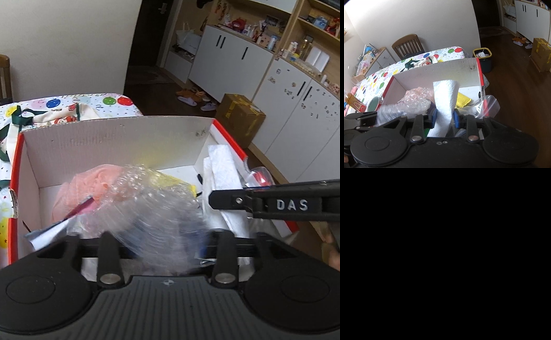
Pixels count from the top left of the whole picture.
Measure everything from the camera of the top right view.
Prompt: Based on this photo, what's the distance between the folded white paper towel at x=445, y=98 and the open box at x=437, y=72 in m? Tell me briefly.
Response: It comes to 0.127 meters.

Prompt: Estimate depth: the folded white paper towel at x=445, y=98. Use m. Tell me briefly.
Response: It's roughly 0.143 meters from the lens.

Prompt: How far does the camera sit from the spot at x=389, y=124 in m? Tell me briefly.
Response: I'd estimate 0.071 meters.

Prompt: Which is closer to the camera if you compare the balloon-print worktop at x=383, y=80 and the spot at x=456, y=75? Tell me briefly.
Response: The spot at x=456, y=75, it seems.

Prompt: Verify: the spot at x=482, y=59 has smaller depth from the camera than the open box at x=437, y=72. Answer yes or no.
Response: No.

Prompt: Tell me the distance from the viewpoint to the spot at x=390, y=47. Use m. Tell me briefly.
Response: Roughly 1.090 meters.

